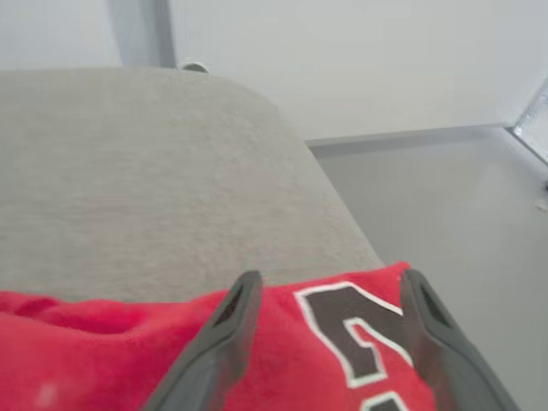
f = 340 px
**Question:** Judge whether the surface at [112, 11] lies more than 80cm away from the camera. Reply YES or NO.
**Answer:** NO

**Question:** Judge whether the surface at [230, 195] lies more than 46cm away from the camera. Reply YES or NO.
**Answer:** NO

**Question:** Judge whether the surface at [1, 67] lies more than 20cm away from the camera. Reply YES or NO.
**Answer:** YES

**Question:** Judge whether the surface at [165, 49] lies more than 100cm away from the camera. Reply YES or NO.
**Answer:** NO

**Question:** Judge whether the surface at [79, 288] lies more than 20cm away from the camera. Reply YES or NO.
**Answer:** NO

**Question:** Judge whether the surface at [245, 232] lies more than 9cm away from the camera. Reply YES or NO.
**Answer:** YES

